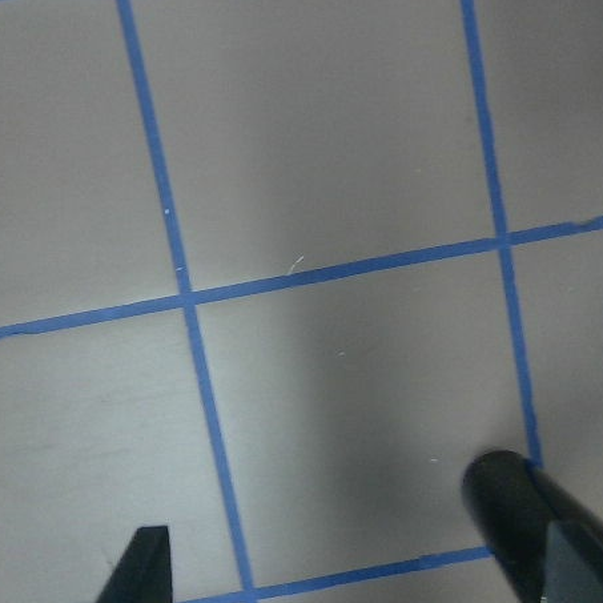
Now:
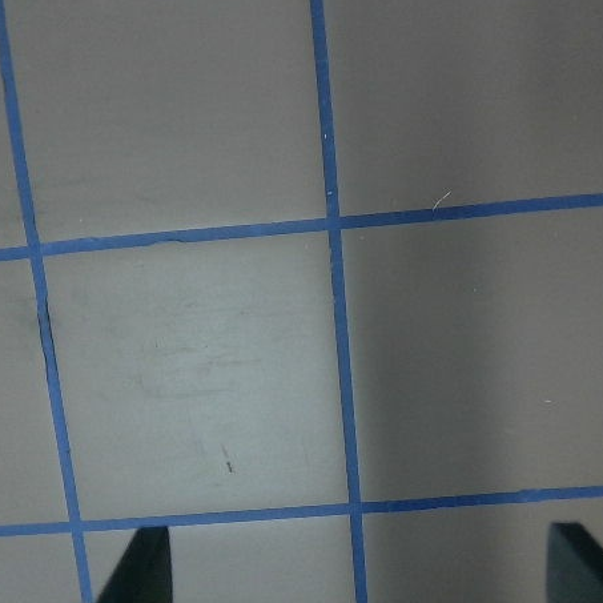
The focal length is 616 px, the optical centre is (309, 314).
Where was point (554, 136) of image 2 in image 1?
[402, 189]
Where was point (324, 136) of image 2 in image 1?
[166, 211]
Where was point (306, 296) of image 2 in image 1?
[169, 377]
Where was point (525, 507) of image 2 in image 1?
[425, 573]
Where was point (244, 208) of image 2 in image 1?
[92, 293]
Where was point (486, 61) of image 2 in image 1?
[323, 121]
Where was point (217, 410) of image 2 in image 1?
[89, 507]
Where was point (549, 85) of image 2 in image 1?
[389, 139]
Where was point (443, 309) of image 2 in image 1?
[313, 376]
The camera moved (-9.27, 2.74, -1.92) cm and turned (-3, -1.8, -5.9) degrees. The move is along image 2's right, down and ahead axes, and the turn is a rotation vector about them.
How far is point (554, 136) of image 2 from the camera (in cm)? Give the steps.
Same point in image 1: (402, 189)
Lens distortion: small
Corrected for the turn = (402, 189) rotated by (3, 1.8, 5.9) degrees = (437, 166)
Shift in x = 437 - 554 = -117 px
Pixels from centre = 437 - 309 = 128 px
Depth = (focal length * move right - pixels from centre * move ahead) / shift = (616 * (-9.27) - 128 * (-1.92)) / (-117) = (-5710.32 - (-245.76)) / (-117) = -5464.56 / (-117) = 46.7 cm
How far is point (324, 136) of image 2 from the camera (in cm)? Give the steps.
Same point in image 1: (166, 211)
Lens distortion: small
Corrected for the turn = (166, 211) rotated by (3, 1.8, 5.9) degrees = (198, 165)
Shift in x = 198 - 324 = -126 px
Pixels from centre = 198 - 309 = -111 px
Depth = (focal length * move right - pixels from centre * move ahead) / shift = (616 * (-9.27) - (-111) * (-1.92)) / (-126) = (-5710.32 - 213.12) / (-126) = -5923.44 / (-126) = 47.0 cm
